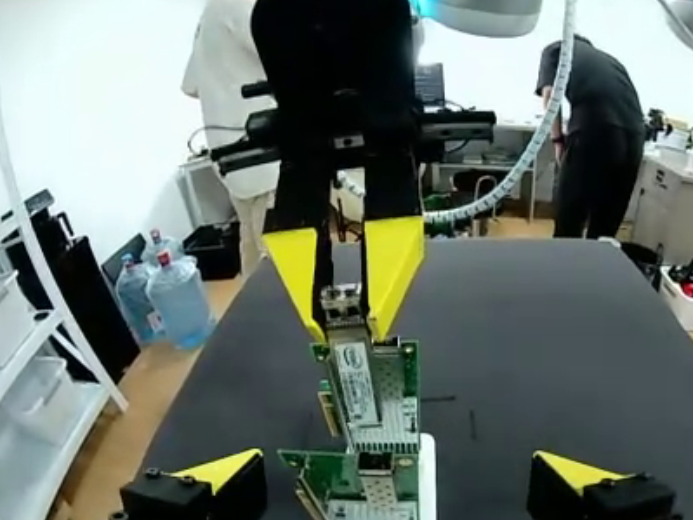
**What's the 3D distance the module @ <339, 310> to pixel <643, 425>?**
The distance is about 352 mm.

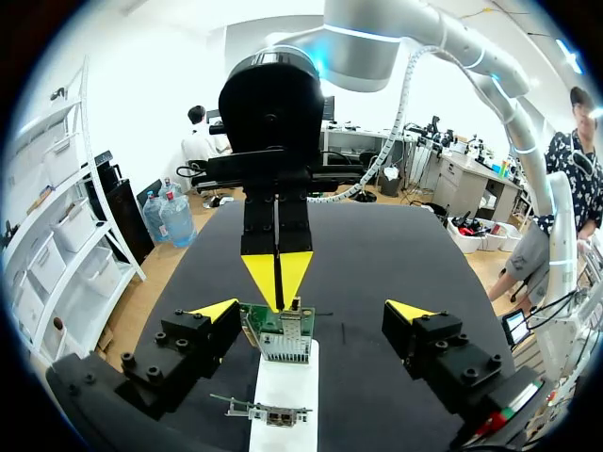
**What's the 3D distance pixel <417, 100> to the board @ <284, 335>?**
The distance is about 3171 mm.

